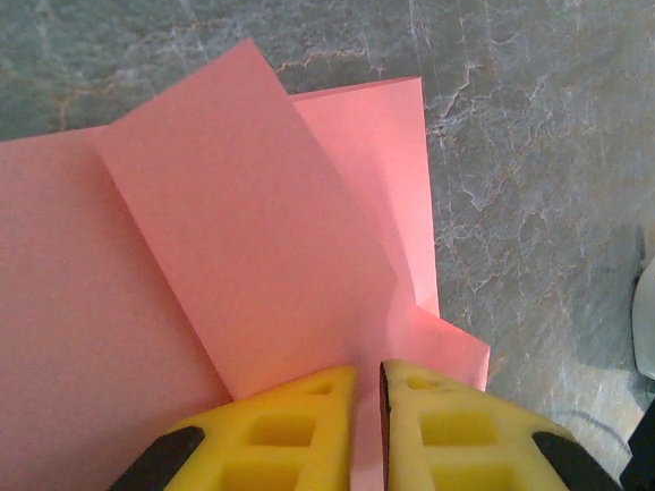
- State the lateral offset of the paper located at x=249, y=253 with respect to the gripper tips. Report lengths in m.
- 0.019 metres left
